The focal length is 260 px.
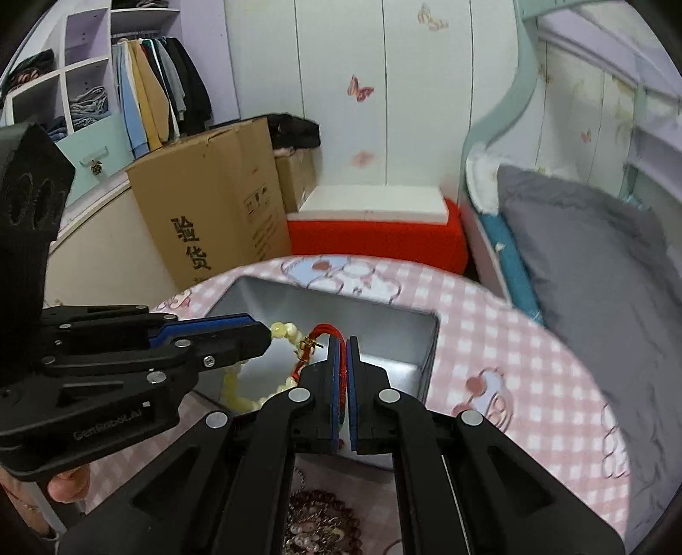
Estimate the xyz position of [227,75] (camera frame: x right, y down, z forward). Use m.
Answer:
(-0.555, -0.994, 0.934)

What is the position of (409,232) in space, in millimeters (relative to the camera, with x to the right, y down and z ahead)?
(272, -180, 1029)

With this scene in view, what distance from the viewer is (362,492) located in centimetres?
12.4

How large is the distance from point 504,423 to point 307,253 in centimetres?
108.9

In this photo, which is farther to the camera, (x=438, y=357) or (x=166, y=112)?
(x=166, y=112)

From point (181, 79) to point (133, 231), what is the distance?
0.73 m

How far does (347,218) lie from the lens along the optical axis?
42.80 inches

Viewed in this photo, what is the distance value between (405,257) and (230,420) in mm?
1090

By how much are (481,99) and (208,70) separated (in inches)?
51.61

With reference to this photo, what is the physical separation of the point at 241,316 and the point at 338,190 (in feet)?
3.96

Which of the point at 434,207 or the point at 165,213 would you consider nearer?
the point at 165,213

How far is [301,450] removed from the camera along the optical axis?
0.07 meters

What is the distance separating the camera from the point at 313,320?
19.3 cm

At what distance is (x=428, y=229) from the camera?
1004mm

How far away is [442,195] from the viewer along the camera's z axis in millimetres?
1159

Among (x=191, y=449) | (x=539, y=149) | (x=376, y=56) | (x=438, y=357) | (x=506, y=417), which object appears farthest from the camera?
(x=539, y=149)

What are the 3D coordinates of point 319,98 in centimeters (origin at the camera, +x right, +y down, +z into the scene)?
(-9.9, -83.5, 104.0)

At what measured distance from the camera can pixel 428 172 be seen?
1.19 meters

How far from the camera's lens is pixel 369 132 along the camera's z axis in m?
1.12

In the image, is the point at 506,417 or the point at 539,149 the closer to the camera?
the point at 506,417

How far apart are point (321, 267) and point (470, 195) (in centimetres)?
98.6

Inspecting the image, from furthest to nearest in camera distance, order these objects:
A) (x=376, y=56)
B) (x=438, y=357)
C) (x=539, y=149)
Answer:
(x=539, y=149) → (x=376, y=56) → (x=438, y=357)

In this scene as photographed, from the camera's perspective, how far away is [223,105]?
103.2 centimetres
